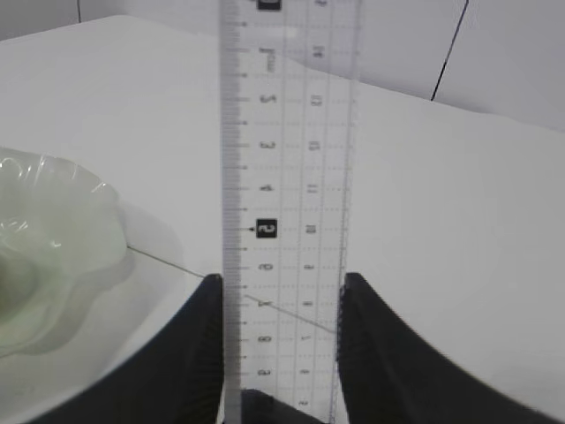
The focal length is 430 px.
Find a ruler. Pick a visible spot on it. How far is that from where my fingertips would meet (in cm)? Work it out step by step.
Where the fingertips would meet: at (280, 286), depth ~ 12.1 cm
Ruler: at (287, 177), depth ~ 10.6 cm
Forward = object depth - fingertip depth = 10.6 - 12.1 = -1.5 cm
Right of the fingertips ~ 0.2 cm
Down from the fingertips ~ -3.0 cm
Distance = sqrt(forward**2 + right**2 + down**2) = sqrt((-1.5)**2 + 0.2**2 + (-3.0)**2) = 3.4 cm
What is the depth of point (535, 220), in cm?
48.6
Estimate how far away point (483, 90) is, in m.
0.77
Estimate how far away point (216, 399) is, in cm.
9.8
